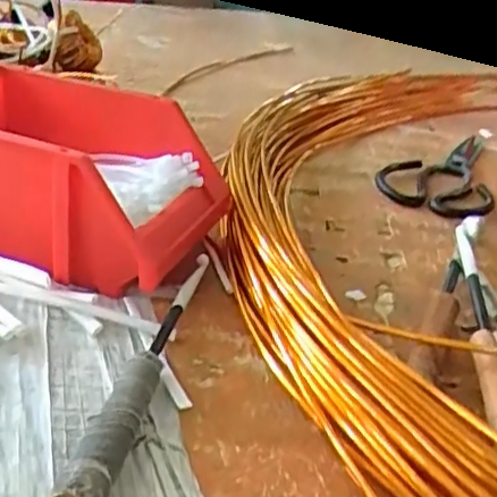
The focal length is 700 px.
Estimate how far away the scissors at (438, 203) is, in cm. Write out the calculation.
Edges: (376, 188), (487, 188)
Real span across the line of sight ≈ 12.1 cm
Span in the image = 487 - 376 = 111 px
Distance from the camera = focal length · real span / span in the image = 700 · 12.1 / 111 = 76.3 cm
